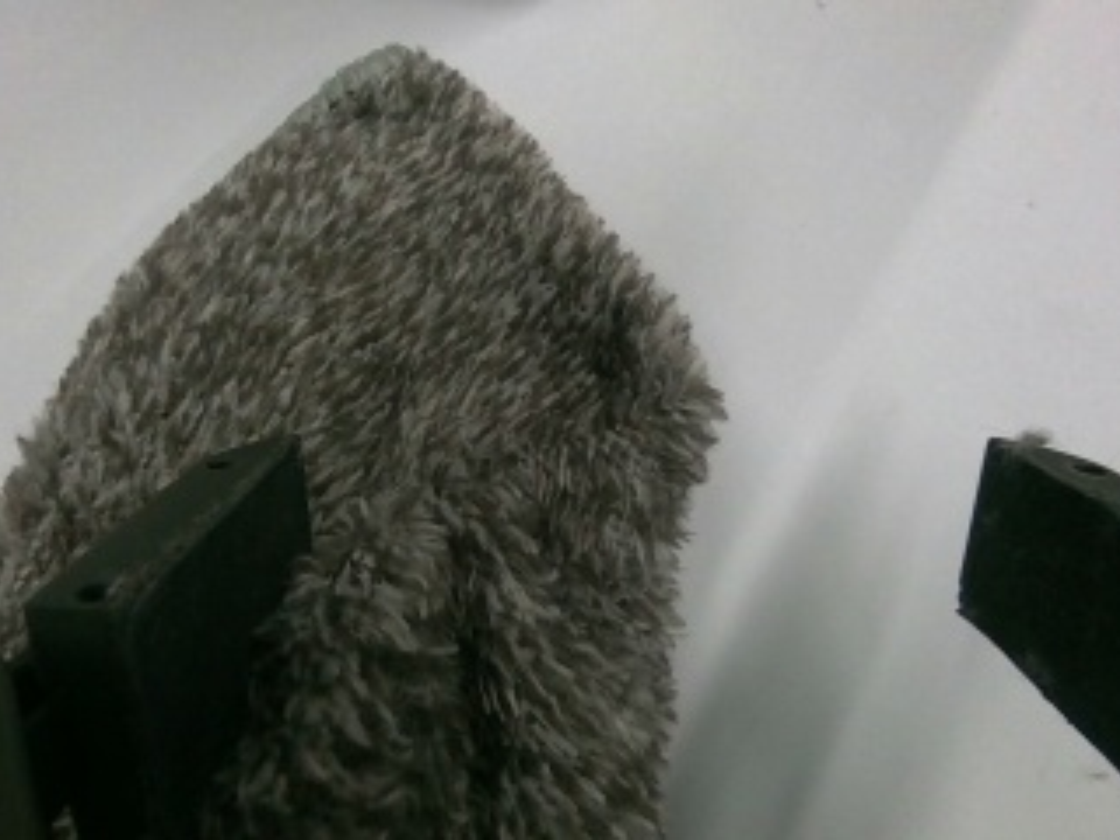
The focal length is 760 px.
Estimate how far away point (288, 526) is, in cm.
8.1
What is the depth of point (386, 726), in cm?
6.9
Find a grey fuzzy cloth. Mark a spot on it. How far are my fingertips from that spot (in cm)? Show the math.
Where the fingertips would meet: pixel (635, 470), depth ~ 11.4 cm
Grey fuzzy cloth: pixel (393, 306), depth ~ 12.8 cm
Forward = object depth - fingertip depth = 12.8 - 11.4 = 1.4 cm
Right of the fingertips ~ -3.9 cm
Down from the fingertips ~ -2.7 cm
Straight-line distance = sqrt(forward**2 + right**2 + down**2) = sqrt(1.4**2 + (-3.9)**2 + (-2.7)**2) = 4.9 cm
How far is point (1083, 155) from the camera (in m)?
0.165
